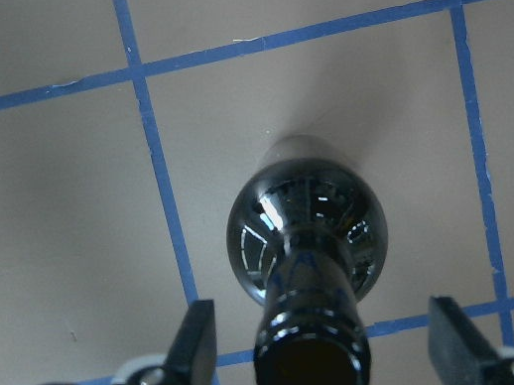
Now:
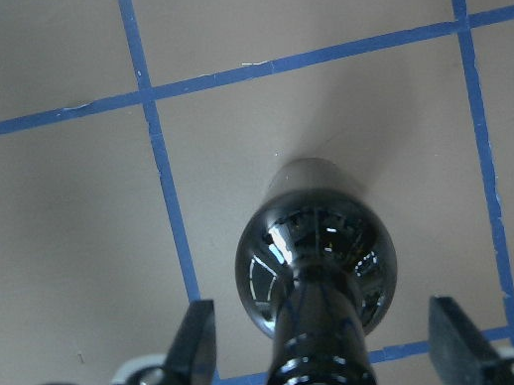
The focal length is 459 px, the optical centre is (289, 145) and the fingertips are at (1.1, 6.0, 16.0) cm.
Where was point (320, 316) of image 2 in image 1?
[311, 276]
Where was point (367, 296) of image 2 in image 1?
[358, 263]
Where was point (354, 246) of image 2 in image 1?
[345, 215]
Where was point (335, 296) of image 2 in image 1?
[326, 260]
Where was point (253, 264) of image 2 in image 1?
[244, 234]
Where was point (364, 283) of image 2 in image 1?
[355, 250]
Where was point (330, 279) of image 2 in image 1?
[321, 244]
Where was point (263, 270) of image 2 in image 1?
[254, 239]
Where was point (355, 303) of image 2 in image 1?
[346, 269]
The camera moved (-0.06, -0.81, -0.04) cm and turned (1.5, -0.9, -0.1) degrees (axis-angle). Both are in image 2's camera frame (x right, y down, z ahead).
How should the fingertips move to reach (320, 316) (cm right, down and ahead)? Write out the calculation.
In image 1: (311, 276)
Lens distortion: small
Without the rotation = (311, 276) rotated by (-1.5, 0.9, 0.1) degrees = (318, 289)
Shift in y = 289 − 316 = -27 px
Pixels from centre = 289 − 145 = 144 px
Depth = (focal length × move down − pixels from centre × move ahead) / shift = (459 × (-0.81) − 144 × (-0.04)) / (-27) = (-371.79 − (-5.76)) / (-27) = -366.03 / (-27) = 13.6 cm
Right of the camera = (x − centre x) × depth / focal length = (320 − 289) × 13.6 / 459 = 0.9 cm
Down from the camera = (y − centre y) × depth / focal length = (316 − 145) × 13.6 / 459 = 5.1 cm
From the fingertips = (right, down, depth) − fingertips = (0.9, 5.1, 13.6) − (1.1, 6.0, 16.0) = (-0.2, -0.9, -2.4) cm
Between the fingers? maybe
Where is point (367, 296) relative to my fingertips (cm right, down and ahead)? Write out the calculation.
In image 1: (358, 263)
Lens distortion: small
Without the rotation = (358, 263) rotated by (-1.5, 0.9, 0.1) degrees = (366, 276)
Shift in y = 276 − 296 = -20 px
Pixels from centre = 276 − 145 = 131 px
Depth = (focal length × move down − pixels from centre × move ahead) / shift = (459 × (-0.81) − 131 × (-0.04)) / (-20) = (-371.79 − (-5.24)) / (-20) = -366.55 / (-20) = 18.3 cm
Right of the camera = (x − centre x) × depth / focal length = (367 − 289) × 18.3 / 459 = 3.1 cm
Down from the camera = (y − centre y) × depth / focal length = (296 − 145) × 18.3 / 459 = 6.0 cm
From the fingertips = (right, down, depth) − fingertips = (3.1, 6.0, 18.3) − (1.1, 6.0, 16.0) = (2.0, 0.0, 2.3) cm
Between the fingers? no
